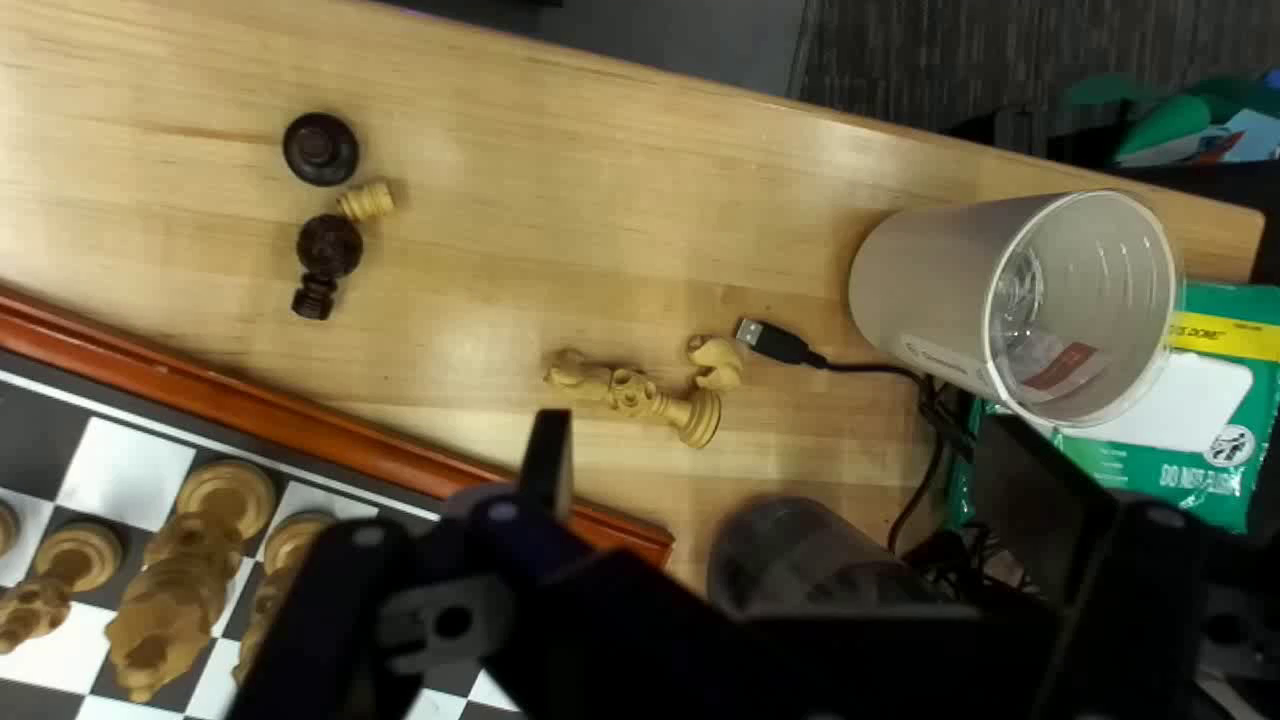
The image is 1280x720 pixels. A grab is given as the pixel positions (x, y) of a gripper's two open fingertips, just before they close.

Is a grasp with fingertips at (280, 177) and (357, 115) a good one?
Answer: Yes

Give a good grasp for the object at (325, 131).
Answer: [[231, 154], [408, 146]]

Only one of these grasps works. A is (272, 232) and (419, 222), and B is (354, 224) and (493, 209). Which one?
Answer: A

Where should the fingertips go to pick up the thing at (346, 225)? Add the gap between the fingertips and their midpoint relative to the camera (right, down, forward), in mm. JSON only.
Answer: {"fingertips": [[282, 212], [385, 270]], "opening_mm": 48, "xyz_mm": [-134, -52, 321]}

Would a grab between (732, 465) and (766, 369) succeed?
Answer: No

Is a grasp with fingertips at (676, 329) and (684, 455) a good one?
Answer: Yes

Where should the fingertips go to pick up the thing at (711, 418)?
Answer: [[616, 428], [653, 353]]

